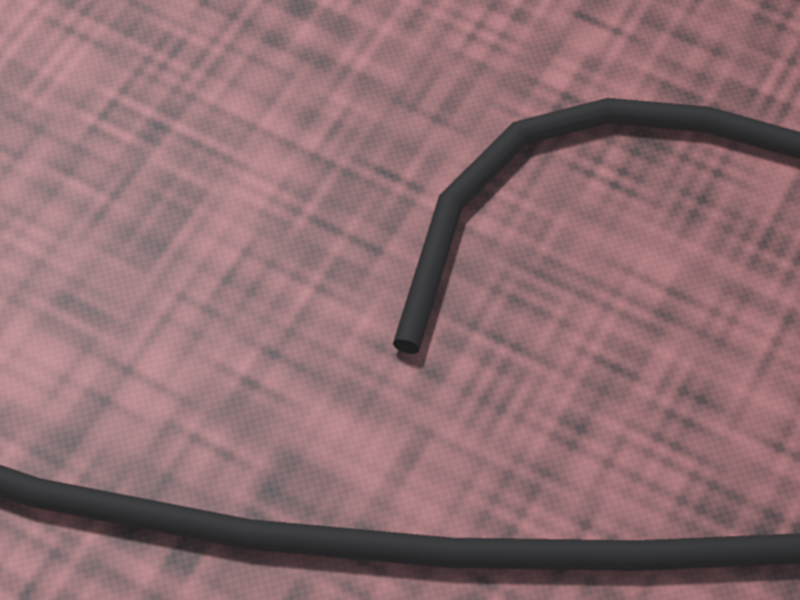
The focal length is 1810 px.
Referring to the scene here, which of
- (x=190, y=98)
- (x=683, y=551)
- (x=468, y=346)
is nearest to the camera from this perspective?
(x=683, y=551)

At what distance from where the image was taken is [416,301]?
1.312ft

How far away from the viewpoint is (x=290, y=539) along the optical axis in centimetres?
37.2

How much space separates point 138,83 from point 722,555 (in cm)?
17.9

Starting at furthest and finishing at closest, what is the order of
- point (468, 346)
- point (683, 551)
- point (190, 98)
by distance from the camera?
1. point (190, 98)
2. point (468, 346)
3. point (683, 551)

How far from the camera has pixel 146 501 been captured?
0.38 metres

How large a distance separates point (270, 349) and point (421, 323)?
3.4cm

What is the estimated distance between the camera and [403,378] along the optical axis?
0.40 m

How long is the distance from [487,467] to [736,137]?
104 mm

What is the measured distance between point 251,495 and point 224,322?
0.04 meters

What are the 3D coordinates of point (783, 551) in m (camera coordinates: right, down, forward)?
(0.079, 0.052, 0.372)

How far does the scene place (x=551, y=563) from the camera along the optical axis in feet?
1.22

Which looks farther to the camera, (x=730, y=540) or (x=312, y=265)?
(x=312, y=265)

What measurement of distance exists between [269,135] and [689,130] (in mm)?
100

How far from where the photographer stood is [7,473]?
37.8cm

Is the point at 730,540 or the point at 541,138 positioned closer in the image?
the point at 730,540

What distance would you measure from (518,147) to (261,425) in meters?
0.09

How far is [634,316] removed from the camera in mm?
406

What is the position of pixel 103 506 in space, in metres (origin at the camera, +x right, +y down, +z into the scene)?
(-0.062, 0.043, 0.375)

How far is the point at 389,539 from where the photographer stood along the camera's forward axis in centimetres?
37.2

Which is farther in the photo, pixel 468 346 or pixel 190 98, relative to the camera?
pixel 190 98

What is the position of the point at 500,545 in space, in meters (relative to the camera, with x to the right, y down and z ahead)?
(0.021, 0.050, 0.371)

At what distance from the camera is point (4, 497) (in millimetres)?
379
